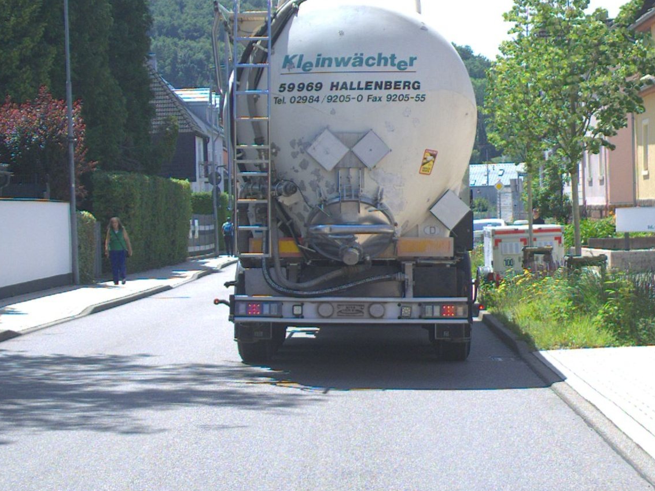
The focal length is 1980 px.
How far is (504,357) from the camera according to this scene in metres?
21.8

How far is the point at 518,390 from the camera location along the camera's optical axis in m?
17.8

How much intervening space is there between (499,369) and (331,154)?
3121 mm

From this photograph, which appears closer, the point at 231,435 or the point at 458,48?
the point at 231,435

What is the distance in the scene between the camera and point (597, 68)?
78.6 ft

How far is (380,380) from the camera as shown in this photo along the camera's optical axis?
18.8 meters

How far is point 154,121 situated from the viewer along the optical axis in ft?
201

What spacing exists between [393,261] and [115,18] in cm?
3785

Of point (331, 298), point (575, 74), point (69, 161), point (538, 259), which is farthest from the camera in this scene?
point (69, 161)

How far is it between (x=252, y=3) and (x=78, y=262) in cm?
2475

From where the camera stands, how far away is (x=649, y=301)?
2291cm

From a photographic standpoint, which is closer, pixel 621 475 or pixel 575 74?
pixel 621 475

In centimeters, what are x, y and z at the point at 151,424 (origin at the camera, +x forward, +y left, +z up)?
(1498, 133, -134)

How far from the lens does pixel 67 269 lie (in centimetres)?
4215

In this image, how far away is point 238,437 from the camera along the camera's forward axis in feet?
46.3

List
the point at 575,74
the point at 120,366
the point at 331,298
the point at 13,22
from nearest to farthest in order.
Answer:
the point at 331,298 < the point at 120,366 < the point at 575,74 < the point at 13,22

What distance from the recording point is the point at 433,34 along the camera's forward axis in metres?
18.9

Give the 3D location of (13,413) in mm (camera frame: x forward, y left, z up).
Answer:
(16024, 2533, -1343)

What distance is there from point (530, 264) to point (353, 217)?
16.3 meters

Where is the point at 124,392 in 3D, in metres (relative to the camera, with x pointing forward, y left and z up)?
(17.81, 1.82, -1.31)

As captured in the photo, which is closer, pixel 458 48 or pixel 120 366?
pixel 458 48

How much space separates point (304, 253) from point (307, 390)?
71.2 inches

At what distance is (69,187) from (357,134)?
91.1 feet
